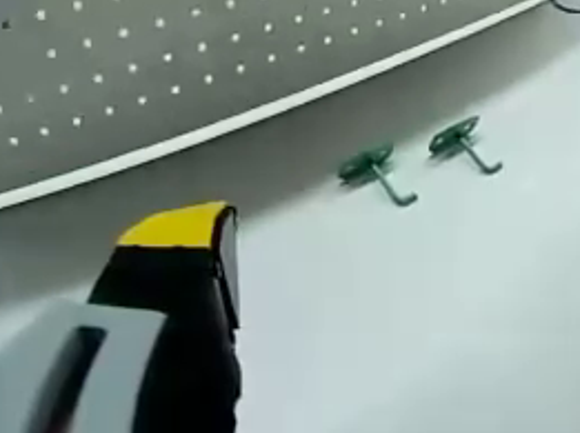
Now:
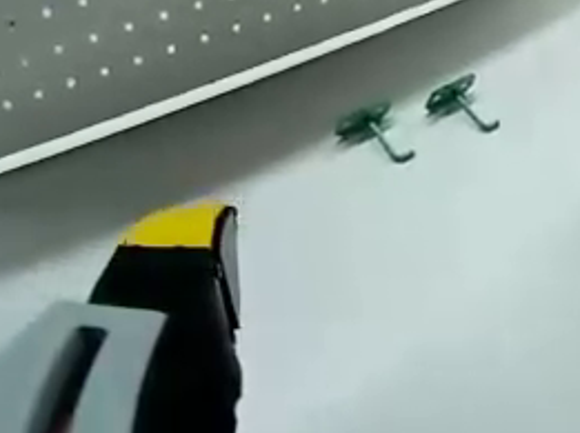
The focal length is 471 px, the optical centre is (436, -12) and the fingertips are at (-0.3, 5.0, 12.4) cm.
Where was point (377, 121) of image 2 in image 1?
[379, 164]
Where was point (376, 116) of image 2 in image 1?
[379, 159]
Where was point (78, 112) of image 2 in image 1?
[84, 149]
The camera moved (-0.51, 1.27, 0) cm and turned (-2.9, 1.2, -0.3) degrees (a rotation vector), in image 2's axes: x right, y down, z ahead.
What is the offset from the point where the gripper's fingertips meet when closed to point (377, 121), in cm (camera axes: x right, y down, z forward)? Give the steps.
Match in image 1: (379, 164)
Lens distortion: too large to triangulate
Estimated depth: about 30.8 cm
Right of the camera: about -4.0 cm
Down from the camera: about 9.0 cm
From the fingertips = (right, down, depth) - fingertips = (-4.0, 9.0, 30.8) - (-0.3, 5.0, 12.4) = (-3.7, 4.0, 18.4) cm
If I closed now, would that point be between the fingertips? no
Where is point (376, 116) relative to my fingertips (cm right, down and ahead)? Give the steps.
Match in image 1: (379, 159)
Lens distortion: too large to triangulate
Estimated depth: about 30.7 cm
Right of the camera: about -4.0 cm
Down from the camera: about 8.6 cm
From the fingertips = (right, down, depth) - fingertips = (-4.0, 8.6, 30.7) - (-0.3, 5.0, 12.4) = (-3.7, 3.6, 18.3) cm
If I closed now, would that point be between the fingertips? no
